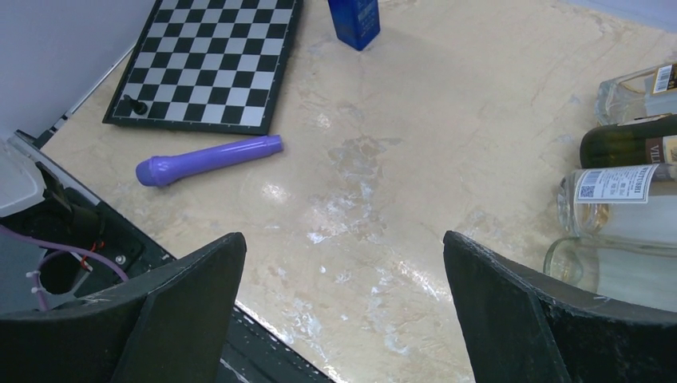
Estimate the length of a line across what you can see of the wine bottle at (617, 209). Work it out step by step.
Physical span ~ 7.9 cm
Opposite edges: (617, 167), (617, 240)
Apparent span = 240 - 167 = 73 px
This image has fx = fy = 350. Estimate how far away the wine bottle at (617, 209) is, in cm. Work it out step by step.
Depth = focal length * physical span / apparent span = 350 * 7.9 / 73 = 37.9 cm
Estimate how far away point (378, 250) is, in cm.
48.2
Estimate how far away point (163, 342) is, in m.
0.088
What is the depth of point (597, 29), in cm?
55.3
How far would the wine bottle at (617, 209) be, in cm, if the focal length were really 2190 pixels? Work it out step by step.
Depth = focal length * physical span / apparent span = 2190 * 7.9 / 73 = 237.0 cm
